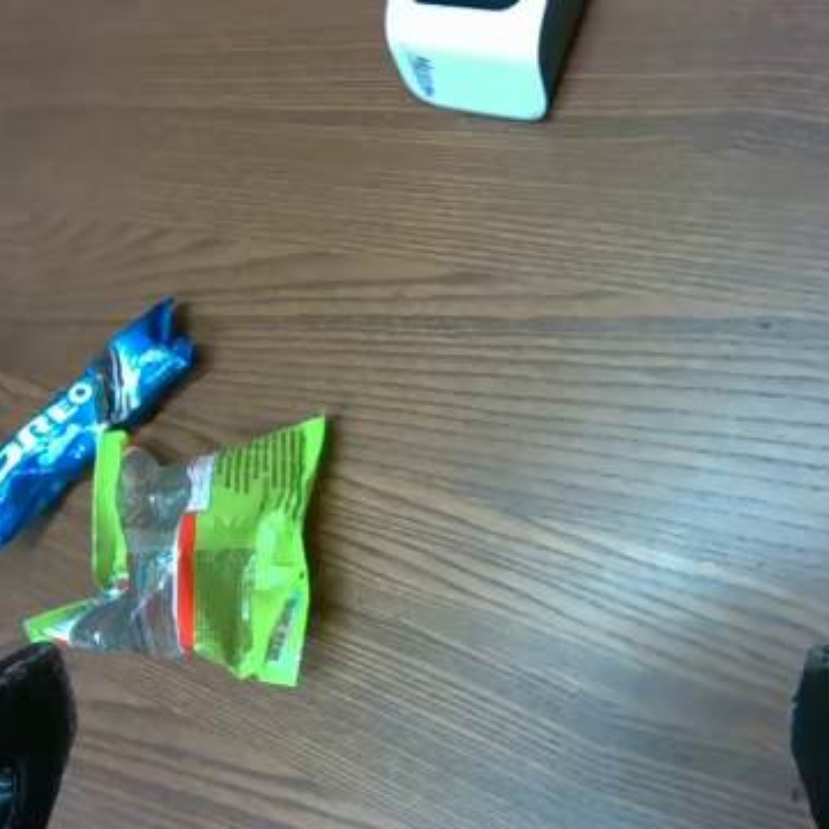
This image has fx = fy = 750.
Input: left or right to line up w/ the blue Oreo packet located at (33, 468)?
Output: Going by the photo, left.
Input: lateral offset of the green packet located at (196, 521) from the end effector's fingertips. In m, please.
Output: It comes to 0.12 m left.
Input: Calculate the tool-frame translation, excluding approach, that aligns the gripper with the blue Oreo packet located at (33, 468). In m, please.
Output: Go 0.25 m left and 0.15 m down.
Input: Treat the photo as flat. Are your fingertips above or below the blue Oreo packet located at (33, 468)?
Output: The fingertips appear below the blue Oreo packet located at (33, 468) in the photo.
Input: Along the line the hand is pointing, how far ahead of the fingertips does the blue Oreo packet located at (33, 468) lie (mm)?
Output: That'd be 331 mm.
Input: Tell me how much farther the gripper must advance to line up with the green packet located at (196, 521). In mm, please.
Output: That'd be 252 mm.
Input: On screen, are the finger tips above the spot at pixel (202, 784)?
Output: Yes.
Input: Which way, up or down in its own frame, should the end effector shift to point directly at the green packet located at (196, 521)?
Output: It's down.
